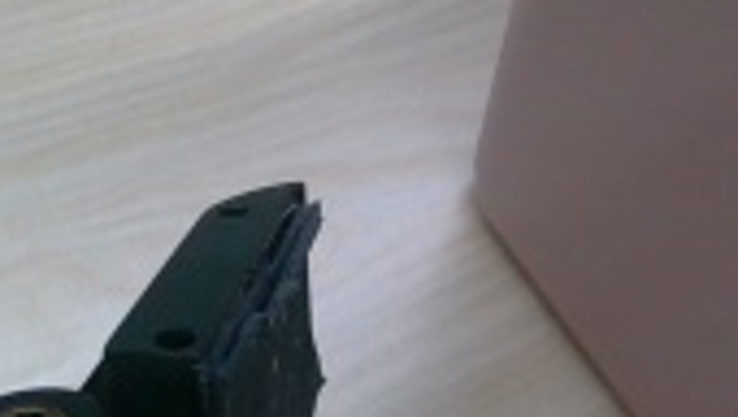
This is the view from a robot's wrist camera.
Operator: Please tell me the depth of point (358, 206) as seen from the camera. (Unit: mm) Just the number.
Robot: 248
Operator: Please tell me the depth of point (145, 67) as seen from the camera. (Unit: mm) Just the number.
Robot: 269
Operator: Please tell me the depth of point (162, 136) as seen from the camera. (Unit: mm) Just the number.
Robot: 256
Operator: Please tell me the depth of point (475, 67) as seen from the camera. (Unit: mm) Just the number.
Robot: 279
Operator: Please tell me the depth of point (275, 219) as seen from the camera. (Unit: mm) Just the number.
Robot: 96
Operator: Please tell me the depth of point (93, 89) as seen from the camera. (Unit: mm) Just the number.
Robot: 263
Operator: Now find how far point (488, 271) is from point (145, 67). (Unit: mm) Just the number.
Robot: 111
